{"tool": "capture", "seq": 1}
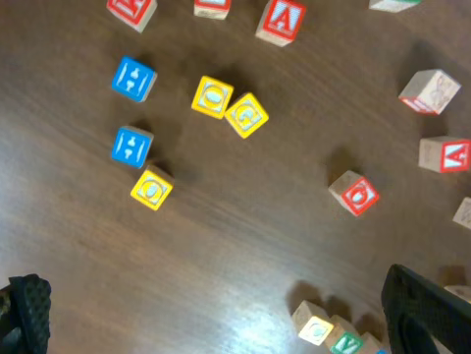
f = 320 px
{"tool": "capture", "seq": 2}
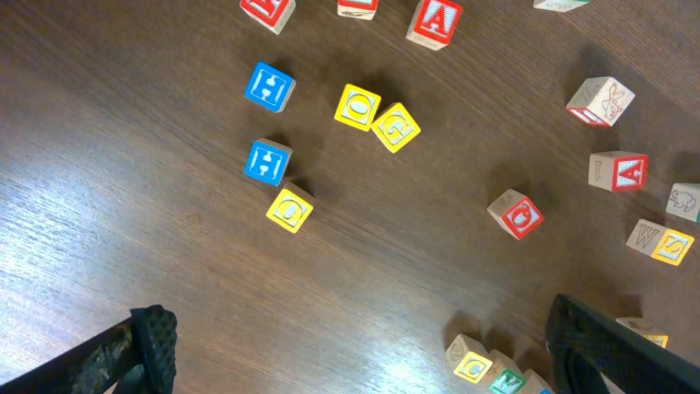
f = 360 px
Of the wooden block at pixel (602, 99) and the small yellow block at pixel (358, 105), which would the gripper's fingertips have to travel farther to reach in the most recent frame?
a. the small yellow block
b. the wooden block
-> b
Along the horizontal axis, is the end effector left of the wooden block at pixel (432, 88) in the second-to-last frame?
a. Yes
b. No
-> a
